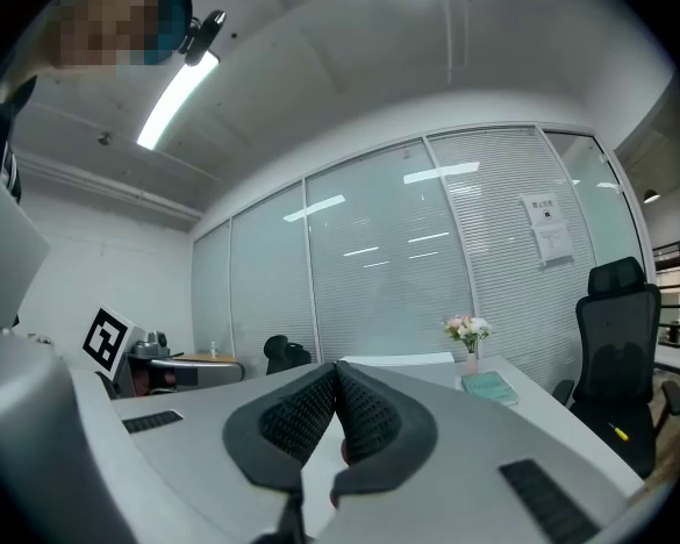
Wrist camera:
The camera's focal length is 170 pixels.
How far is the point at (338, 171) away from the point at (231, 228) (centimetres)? 147.5 centimetres.
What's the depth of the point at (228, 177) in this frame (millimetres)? 2240 millimetres.
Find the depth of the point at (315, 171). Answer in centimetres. 154.3 centimetres.
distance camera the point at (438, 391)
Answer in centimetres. 6.5 centimetres.
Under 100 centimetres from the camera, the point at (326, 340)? No.
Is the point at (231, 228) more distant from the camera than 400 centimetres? No.
